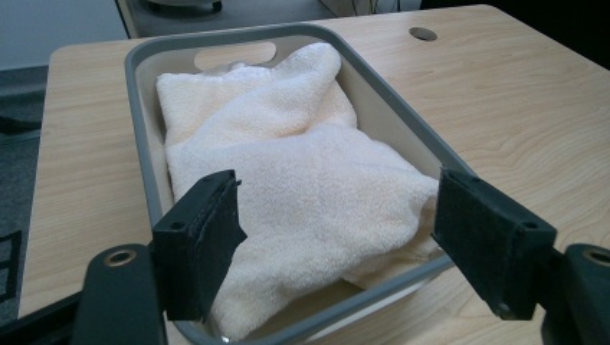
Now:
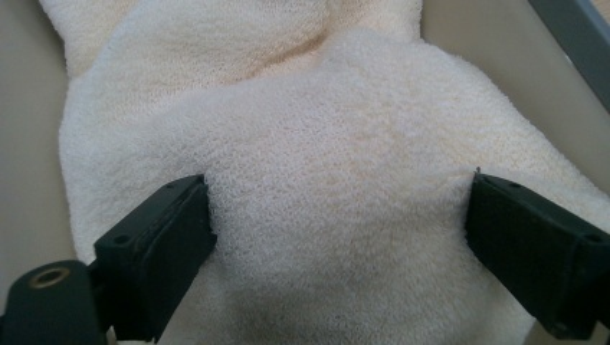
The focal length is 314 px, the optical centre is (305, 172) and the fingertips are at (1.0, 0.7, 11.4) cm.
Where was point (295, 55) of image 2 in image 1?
[293, 135]
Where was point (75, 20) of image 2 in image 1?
[180, 118]
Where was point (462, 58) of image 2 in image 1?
[377, 139]
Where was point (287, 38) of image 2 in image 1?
[289, 125]
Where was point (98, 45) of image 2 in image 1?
[188, 129]
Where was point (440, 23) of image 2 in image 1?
[366, 126]
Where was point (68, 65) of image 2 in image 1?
[166, 141]
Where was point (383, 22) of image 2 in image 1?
[337, 122]
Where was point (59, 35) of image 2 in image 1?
[166, 126]
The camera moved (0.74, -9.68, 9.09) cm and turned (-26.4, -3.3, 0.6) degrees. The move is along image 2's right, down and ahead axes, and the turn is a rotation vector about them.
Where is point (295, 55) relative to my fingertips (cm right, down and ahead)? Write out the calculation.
Match in image 1: (293, 135)
Lens distortion: small
Without the rotation = (293, 135) rotated by (26.4, 3.3, -0.6) degrees = (310, -33)
Shift in y = -33 - 55 = -88 px
Pixels from centre = -33 - 172 = -205 px
Depth = (focal length * move down - pixels from centre * move ahead) / shift = (314 * (-9.68) - (-205) * 9.09) / (-88) = (-3039.52 - (-1863.45)) / (-88) = -1176.07 / (-88) = 13.4 cm
Right of the camera = (x - centre x) * depth / focal length = (295 - 305) * 13.4 / 314 = -0.4 cm
Down from the camera = (y - centre y) * depth / focal length = (55 - 172) * 13.4 / 314 = -5.0 cm
Offset = (right, down, depth) - fingertips = (-0.4, -5.0, 13.4) - (1.0, 0.7, 11.4) = (-1.4, -5.7, 2.0) cm
Would closing now pinch that exact spot? no
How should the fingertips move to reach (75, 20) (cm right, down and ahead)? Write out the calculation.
Match in image 1: (180, 118)
Lens distortion: small
Without the rotation = (180, 118) rotated by (26.4, 3.3, -0.6) degrees = (175, -52)
Shift in x = 175 - 75 = 100 px
Pixels from centre = 175 - 305 = -130 px
Depth = (focal length * move right - pixels from centre * move ahead) / shift = (314 * 0.74 - (-130) * 9.09) / 100 = (232.36 - (-1181.7)) / 100 = 1414.06 / 100 = 14.1 cm
Right of the camera ~ -10.5 cm
Down from the camera ~ -6.9 cm
Offset = (right, down, depth) - fingertips = (-10.5, -6.9, 14.1) - (1.0, 0.7, 11.4) = (-11.5, -7.6, 2.7) cm
Would closing now pinch that exact spot? no
